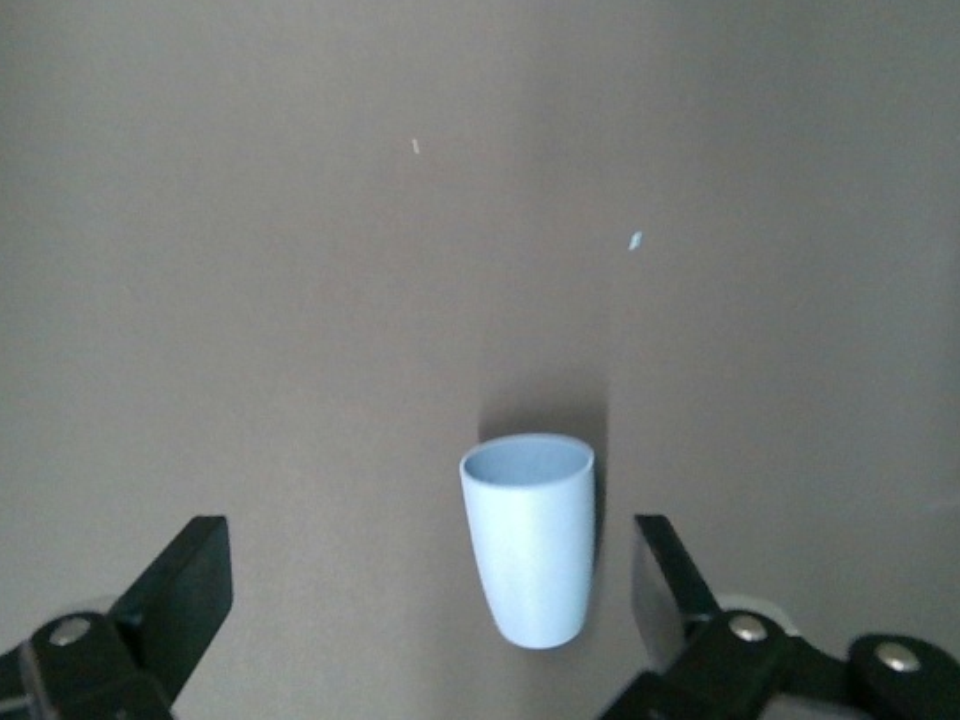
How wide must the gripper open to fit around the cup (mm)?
73
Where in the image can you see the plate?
No plate in view.
